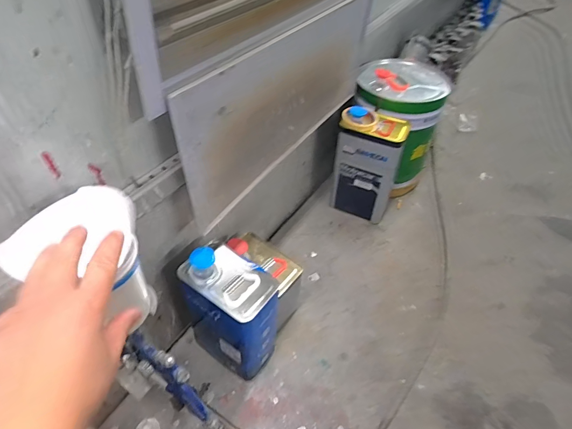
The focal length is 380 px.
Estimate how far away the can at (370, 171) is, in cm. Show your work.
Edges: (377, 112), (346, 213)
Actual span ≈ 30.5 cm
Span in pixels = √((377 − 346)² + (213 − 112)²) = 106 px
Distance from the camera = focal length × actual span / span in pixels = 380 × 30.5 / 106 = 109.3 cm
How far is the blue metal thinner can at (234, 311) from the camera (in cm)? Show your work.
Edges: (228, 247), (228, 368)
Actual span ≈ 24.1 cm
Span in pixels = 368 − 247 = 121 px
Distance from the camera = focal length × actual span / span in pixels = 380 × 24.1 / 121 = 75.7 cm
